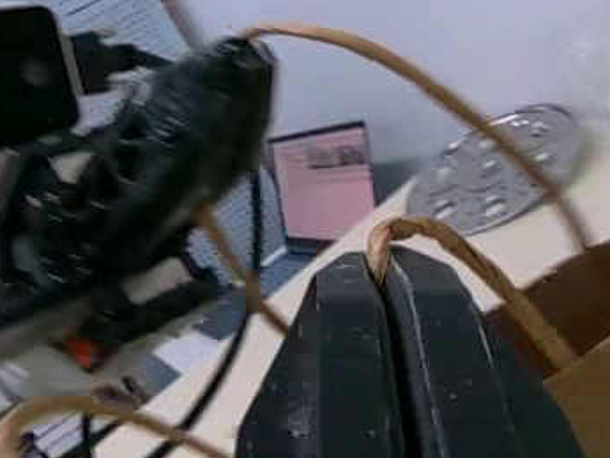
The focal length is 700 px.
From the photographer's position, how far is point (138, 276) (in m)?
0.194

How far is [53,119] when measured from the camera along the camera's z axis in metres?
0.198

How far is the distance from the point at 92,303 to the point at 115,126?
5.0 cm

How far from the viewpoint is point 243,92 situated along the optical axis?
15.8 centimetres

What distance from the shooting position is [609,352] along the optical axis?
4.25 inches

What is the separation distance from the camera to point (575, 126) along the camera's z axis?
0.718m

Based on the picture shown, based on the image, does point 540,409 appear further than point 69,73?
No

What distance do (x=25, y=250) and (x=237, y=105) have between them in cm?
8.3

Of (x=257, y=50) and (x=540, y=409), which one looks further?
(x=257, y=50)

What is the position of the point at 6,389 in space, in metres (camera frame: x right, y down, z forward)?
(-0.097, 0.052, 0.228)

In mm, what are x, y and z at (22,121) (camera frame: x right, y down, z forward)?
(-80, -30, 196)

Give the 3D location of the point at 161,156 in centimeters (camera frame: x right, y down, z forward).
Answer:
(-3.4, -1.7, 16.8)

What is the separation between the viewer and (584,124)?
2.365ft

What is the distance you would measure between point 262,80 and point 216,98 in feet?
0.038

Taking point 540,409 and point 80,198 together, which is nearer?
point 540,409

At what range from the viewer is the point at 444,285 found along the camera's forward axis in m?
0.083

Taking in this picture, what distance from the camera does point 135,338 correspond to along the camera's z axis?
204mm

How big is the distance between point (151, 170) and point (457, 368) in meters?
0.117

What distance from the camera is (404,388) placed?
2.79 inches

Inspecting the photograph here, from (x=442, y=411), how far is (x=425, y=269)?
25mm
